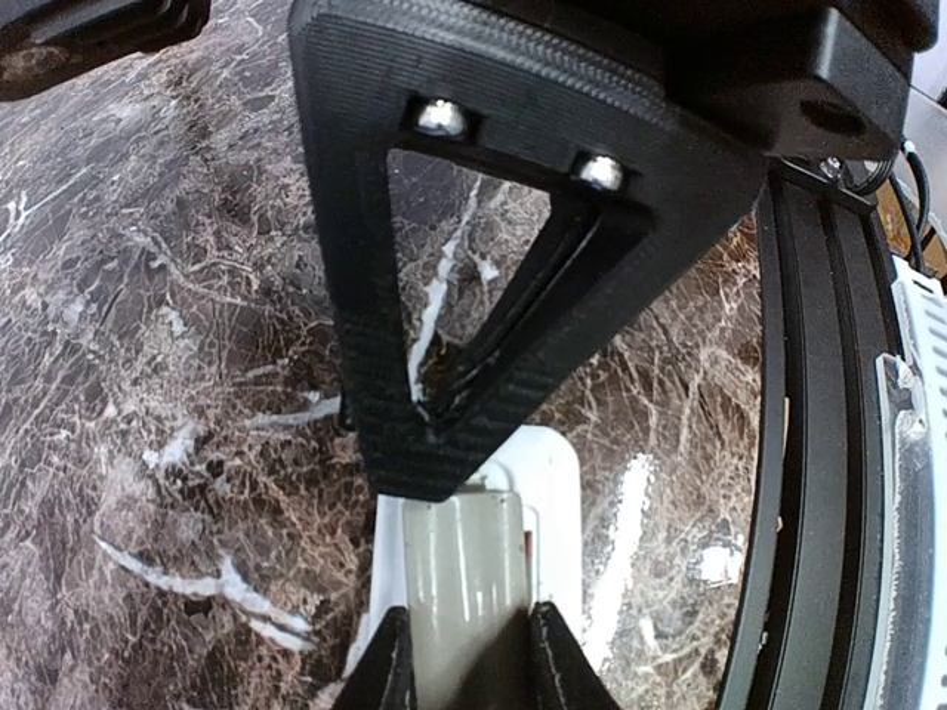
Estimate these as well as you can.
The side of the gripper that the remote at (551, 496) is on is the right.
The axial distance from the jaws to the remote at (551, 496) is 0.036 m.
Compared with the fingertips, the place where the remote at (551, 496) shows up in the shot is higher.
